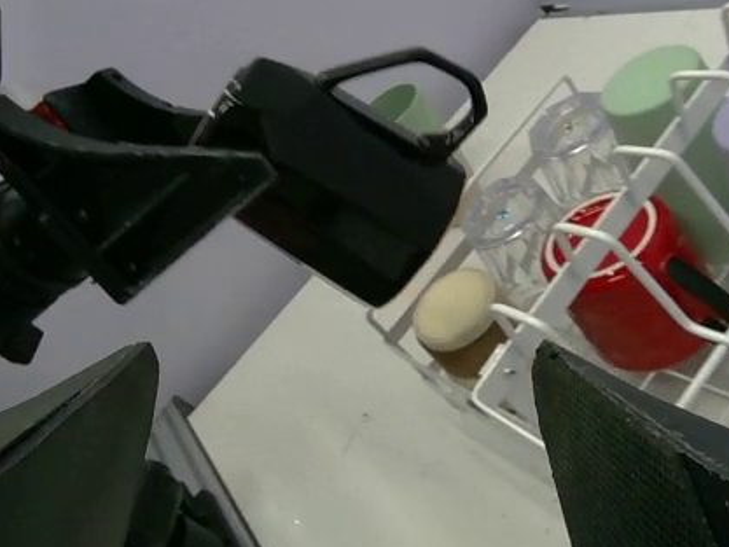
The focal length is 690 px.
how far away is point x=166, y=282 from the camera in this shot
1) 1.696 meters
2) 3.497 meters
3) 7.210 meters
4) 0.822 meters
4
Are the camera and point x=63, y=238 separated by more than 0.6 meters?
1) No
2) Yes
1
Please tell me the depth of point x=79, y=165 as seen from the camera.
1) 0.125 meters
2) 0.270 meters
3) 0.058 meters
2
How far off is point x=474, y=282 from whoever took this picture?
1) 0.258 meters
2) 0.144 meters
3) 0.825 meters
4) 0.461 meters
4
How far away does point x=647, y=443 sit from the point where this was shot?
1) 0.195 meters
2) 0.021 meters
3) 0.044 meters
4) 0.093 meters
4
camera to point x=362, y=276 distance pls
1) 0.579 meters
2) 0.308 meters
2
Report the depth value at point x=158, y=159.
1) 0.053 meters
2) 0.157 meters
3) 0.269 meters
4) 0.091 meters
3
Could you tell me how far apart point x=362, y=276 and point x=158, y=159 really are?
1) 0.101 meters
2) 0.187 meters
1
